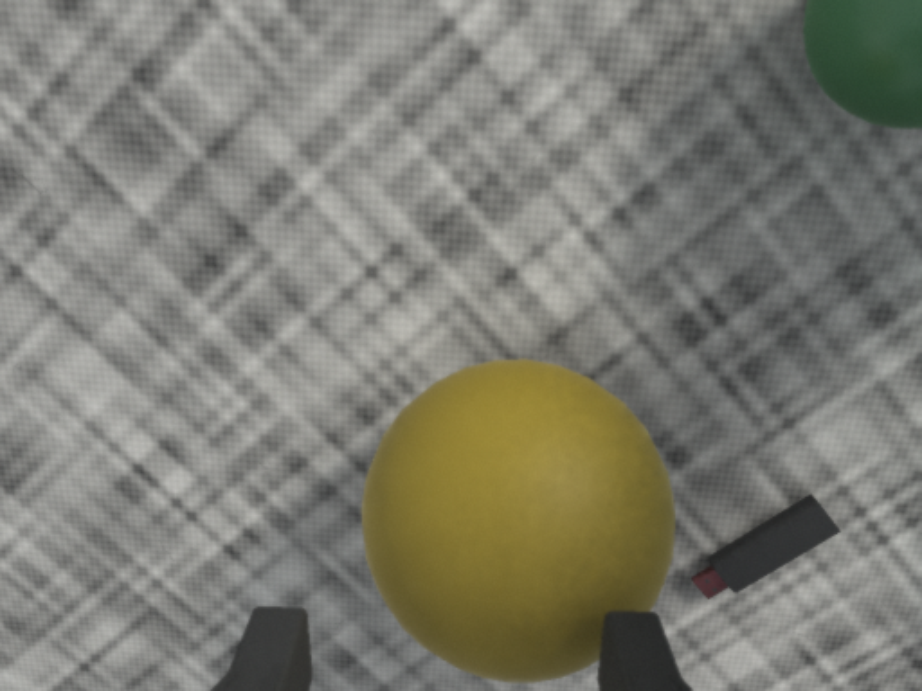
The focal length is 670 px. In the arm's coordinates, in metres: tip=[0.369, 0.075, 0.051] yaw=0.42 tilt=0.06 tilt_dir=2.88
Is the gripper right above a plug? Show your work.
Plug: at (766, 547)
Spot straight below the gripper: (456, 627)
Gap right in the picture ≈ 0.079 m
Gap up in the picture ≈ -0.022 m (as if seen from straight overhead; perspective puts the point's pixel above the landing spot)
Picture right, in the arm's axes = (cos(yaw), sin(yaw)) = (cos(0.42), sin(0.42)) = (0.913, 0.408)
Picture up, in the arm's axes = (-sin(yaw), cos(yaw)) = (-0.408, 0.913)
Move = gap right × picture right + gap up × picture up = 0.079 × (0.913, 0.408) + (-0.022) × (-0.408, 0.913) = (0.081, 0.012) m
Goal = tip + move = (0.369, 0.075) + (0.081, 0.012) = (0.450, 0.087) m
Distance to move = √(0.081² + 0.012²) = 0.082 m
Lined up (within 0.02 m)? 0.082 ≥ 0.02, so no
